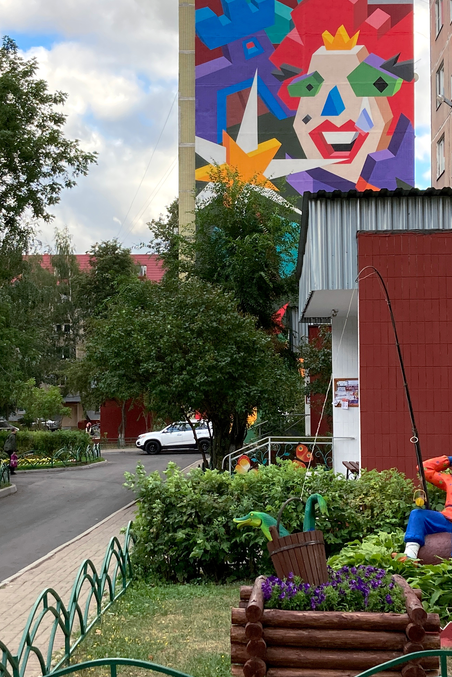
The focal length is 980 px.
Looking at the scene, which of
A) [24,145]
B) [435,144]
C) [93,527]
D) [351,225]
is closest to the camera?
[351,225]

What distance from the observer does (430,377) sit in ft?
43.9

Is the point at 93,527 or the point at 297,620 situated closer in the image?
the point at 297,620

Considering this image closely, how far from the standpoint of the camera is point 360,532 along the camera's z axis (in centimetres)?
1084

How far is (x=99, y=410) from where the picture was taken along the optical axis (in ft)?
208

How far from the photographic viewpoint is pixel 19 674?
675cm

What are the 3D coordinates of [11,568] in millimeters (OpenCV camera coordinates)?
(-3212, 3455, 15213)

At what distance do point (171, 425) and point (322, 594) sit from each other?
103 feet

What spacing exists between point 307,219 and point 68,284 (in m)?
49.8

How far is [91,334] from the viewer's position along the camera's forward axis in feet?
119

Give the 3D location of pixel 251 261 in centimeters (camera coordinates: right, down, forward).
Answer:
(85, -260, 3306)

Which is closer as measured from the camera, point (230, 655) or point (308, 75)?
point (230, 655)

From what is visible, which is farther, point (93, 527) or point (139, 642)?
point (93, 527)

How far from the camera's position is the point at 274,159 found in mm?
43163

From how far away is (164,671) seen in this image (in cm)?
517

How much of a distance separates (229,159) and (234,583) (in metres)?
33.7

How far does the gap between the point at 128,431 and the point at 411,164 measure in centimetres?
2602

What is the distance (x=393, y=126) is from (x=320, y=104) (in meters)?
3.56

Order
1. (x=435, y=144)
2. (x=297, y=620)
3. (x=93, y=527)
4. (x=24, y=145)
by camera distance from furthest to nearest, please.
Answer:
(x=435, y=144) → (x=24, y=145) → (x=93, y=527) → (x=297, y=620)

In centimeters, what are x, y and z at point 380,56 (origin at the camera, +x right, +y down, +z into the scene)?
(703, -1287, 4389)

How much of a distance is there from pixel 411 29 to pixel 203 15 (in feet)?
31.4

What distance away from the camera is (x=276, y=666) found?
698 centimetres

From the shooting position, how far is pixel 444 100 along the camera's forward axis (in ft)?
116
